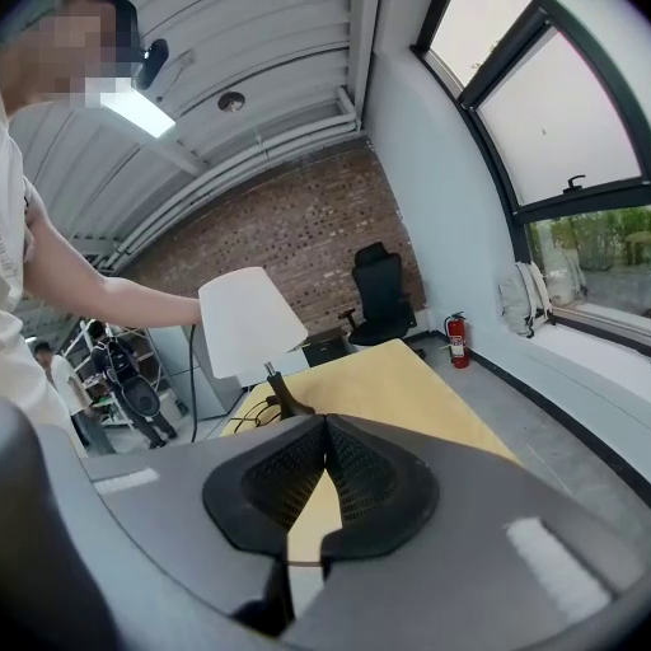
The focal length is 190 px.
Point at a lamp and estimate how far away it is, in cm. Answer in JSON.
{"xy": [251, 321], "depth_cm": 31.0}
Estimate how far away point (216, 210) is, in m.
2.000
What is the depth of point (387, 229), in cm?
196.6
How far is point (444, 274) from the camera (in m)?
1.548
